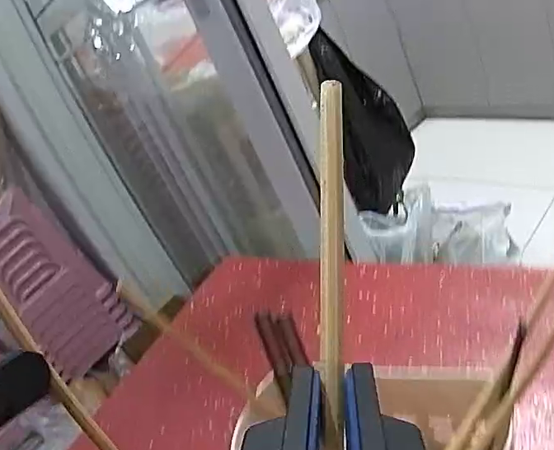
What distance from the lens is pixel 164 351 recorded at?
2.051 ft

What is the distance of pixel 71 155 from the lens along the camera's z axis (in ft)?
3.765

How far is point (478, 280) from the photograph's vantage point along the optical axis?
0.488 m

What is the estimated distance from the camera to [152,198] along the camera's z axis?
3.856 ft

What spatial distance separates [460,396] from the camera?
0.253 metres

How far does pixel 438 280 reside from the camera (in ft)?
1.700

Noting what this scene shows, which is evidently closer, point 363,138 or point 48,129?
point 363,138

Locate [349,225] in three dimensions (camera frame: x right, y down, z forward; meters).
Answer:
(0.100, 0.000, 0.701)

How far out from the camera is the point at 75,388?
144.7cm

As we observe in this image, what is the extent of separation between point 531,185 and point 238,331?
1.285 meters

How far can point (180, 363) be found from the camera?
58.8cm

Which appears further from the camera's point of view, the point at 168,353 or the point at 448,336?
the point at 168,353

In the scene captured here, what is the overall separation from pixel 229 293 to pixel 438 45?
1.685 metres

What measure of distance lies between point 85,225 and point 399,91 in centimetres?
143.8

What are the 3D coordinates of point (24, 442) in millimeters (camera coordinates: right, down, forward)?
(-867, 709, 1439)

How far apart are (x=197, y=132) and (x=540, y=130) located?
147.5cm

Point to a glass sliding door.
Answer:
(110, 37)

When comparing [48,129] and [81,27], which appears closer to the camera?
[81,27]
